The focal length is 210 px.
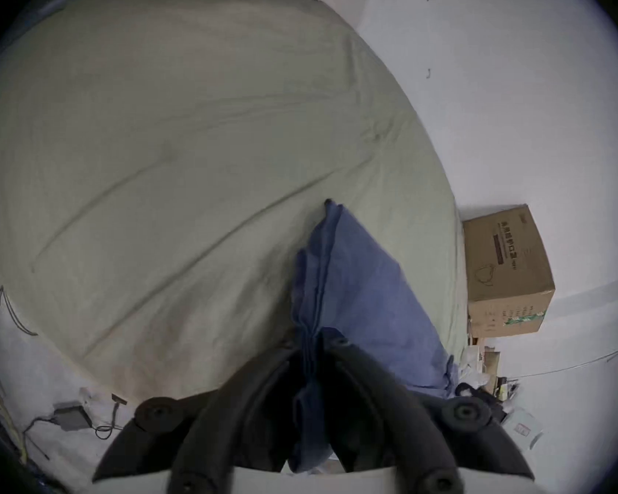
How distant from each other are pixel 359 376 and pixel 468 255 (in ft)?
4.117

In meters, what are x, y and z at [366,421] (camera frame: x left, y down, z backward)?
(-0.018, 0.057, -0.050)

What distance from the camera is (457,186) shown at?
3.222 feet

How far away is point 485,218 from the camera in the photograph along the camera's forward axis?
100.0 centimetres

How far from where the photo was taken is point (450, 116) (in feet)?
2.369

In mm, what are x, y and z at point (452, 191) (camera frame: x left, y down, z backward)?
(-853, -332, -1023)

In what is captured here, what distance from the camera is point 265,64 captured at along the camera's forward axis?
0.479 ft

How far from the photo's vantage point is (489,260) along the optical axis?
841mm

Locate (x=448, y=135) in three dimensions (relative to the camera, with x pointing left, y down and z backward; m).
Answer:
(-0.698, -0.562, -0.802)

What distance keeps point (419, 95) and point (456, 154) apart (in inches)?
14.60

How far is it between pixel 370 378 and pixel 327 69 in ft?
1.108

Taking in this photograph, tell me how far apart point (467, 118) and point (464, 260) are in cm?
72.2

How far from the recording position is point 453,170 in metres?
0.926

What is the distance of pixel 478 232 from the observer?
3.241ft

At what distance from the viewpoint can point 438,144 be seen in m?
0.866

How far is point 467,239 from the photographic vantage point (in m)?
1.021
